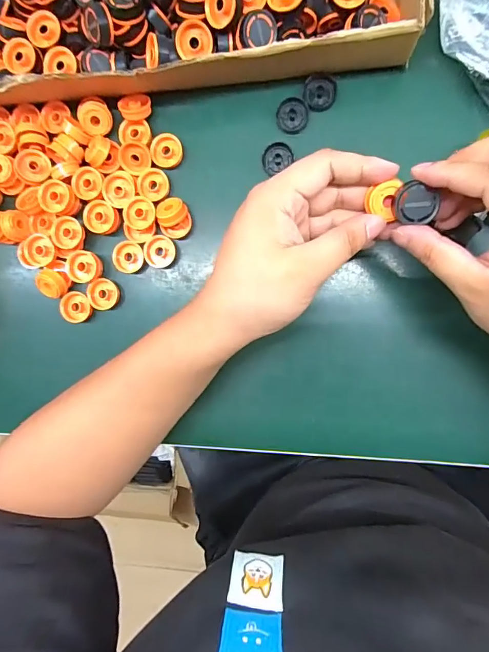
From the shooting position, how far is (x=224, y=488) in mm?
491

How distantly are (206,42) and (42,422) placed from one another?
28.9cm

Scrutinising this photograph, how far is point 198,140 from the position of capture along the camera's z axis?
33.6 cm

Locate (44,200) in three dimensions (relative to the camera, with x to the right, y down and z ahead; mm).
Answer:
(-160, -100, 325)

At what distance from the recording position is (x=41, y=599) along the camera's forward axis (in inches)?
9.36

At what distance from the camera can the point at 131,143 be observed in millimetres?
322

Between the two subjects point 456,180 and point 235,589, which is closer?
point 456,180

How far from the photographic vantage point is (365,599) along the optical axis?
25.9 cm

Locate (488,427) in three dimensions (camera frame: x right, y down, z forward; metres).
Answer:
(0.187, 0.078, 0.312)

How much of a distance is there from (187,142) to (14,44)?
0.478ft

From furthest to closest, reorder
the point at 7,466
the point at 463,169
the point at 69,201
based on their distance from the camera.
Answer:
the point at 69,201 > the point at 7,466 > the point at 463,169

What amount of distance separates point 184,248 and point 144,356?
0.120 meters

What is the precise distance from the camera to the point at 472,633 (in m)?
0.231

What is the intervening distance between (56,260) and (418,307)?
296 millimetres

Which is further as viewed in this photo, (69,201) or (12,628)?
(69,201)

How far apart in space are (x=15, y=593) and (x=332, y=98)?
397 mm

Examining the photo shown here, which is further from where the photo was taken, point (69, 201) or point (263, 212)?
point (69, 201)

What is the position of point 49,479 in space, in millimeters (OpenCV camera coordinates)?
(-140, 111, 293)

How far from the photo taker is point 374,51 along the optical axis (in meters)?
0.295

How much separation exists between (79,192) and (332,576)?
345mm

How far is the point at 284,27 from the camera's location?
0.280m

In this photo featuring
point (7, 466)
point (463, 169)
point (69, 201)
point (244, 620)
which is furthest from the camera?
point (69, 201)

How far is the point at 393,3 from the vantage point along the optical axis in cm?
29.4
